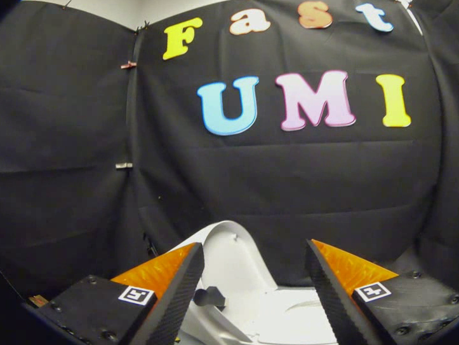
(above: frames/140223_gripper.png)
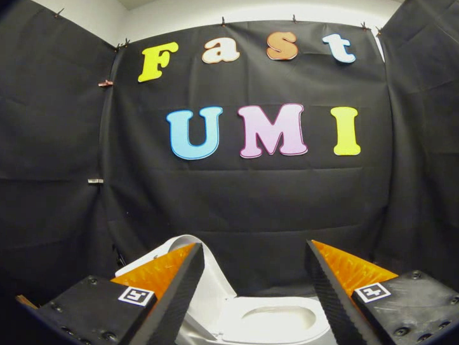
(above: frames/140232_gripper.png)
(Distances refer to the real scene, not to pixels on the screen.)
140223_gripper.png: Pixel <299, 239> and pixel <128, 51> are 75.3 inches apart.
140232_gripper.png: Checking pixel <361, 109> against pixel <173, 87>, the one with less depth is pixel <361, 109>.
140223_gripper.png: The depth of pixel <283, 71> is 37.2 inches.
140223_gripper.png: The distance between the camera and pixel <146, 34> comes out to 50.3 inches.
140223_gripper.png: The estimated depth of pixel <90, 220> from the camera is 37.2 inches.
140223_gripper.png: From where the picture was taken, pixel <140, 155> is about 48.1 inches away.
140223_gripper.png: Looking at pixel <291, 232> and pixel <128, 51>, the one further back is pixel <128, 51>.
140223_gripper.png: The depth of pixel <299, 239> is 38.9 inches.
